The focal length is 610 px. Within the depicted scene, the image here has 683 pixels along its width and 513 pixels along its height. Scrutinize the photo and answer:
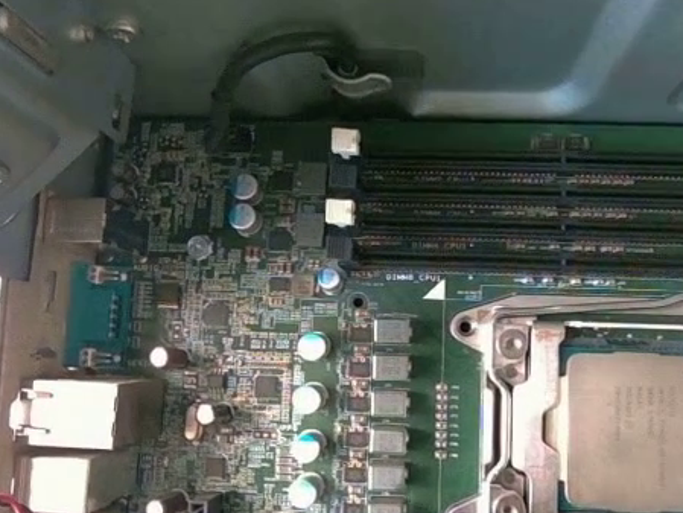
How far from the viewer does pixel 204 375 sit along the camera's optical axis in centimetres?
18.4

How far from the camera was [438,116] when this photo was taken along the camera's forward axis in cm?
18.9

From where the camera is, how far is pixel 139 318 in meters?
0.190

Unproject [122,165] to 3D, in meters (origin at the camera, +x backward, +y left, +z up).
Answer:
(-0.196, 0.068, 0.028)

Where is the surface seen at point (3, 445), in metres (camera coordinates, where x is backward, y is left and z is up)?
(-0.156, 0.084, -0.047)

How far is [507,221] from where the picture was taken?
0.176 metres

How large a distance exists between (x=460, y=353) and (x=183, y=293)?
0.281ft

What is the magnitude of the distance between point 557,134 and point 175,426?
0.473ft

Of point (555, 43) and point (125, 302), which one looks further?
point (125, 302)

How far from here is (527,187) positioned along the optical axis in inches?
6.96

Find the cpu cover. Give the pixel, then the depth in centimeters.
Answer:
(520, 437), 16.2 centimeters

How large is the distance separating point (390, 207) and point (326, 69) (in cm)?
4.3

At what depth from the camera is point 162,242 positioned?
19.3cm

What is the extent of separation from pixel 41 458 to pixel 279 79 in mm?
117

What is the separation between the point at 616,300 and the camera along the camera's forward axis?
6.61 inches

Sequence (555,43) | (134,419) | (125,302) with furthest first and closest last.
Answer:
(125,302) > (134,419) > (555,43)

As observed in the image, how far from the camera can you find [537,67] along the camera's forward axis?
6.29 inches

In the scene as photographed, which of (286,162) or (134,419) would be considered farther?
(286,162)
